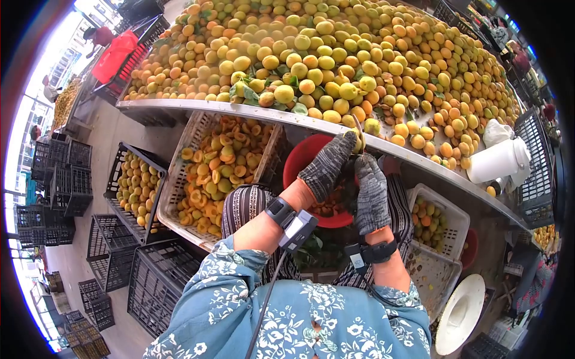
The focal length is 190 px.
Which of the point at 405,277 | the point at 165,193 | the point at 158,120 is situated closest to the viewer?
the point at 405,277

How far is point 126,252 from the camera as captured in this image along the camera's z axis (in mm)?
739

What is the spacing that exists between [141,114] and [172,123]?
217 millimetres

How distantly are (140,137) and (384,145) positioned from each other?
132.8 centimetres

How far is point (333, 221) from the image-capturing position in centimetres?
61.3

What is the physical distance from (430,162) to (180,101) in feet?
2.21

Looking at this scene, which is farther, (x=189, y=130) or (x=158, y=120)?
(x=158, y=120)

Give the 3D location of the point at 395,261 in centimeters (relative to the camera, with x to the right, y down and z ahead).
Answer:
(19.1, 12.4, 26.5)

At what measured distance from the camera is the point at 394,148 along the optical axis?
35.3cm

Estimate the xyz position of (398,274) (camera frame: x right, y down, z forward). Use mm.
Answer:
(201, 151, 261)

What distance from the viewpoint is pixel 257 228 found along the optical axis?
298mm

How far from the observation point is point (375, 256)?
0.916 ft

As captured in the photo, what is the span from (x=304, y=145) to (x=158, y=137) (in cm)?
90.4

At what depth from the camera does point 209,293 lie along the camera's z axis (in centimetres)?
21.2

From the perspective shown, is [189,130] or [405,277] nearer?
[405,277]

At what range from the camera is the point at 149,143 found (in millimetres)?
890

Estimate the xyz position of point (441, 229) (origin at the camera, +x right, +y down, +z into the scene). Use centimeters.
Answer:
(67.6, 17.0, 57.9)

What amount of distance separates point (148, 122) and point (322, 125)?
111.1cm

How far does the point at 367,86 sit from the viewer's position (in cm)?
36.7

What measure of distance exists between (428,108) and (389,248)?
43.9 cm

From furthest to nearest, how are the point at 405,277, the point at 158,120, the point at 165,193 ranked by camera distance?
the point at 158,120 → the point at 165,193 → the point at 405,277

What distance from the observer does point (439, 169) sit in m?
0.33
